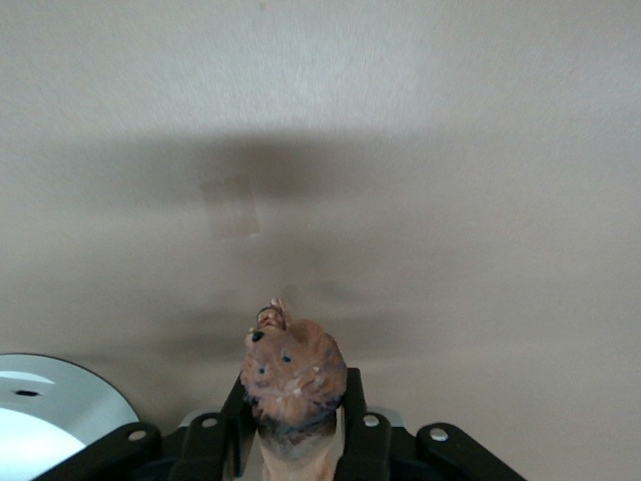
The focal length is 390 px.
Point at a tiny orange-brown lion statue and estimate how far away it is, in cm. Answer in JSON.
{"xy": [294, 370], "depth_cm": 11.3}
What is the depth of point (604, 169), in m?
0.196
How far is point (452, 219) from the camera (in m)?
0.195
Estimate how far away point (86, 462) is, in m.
0.097
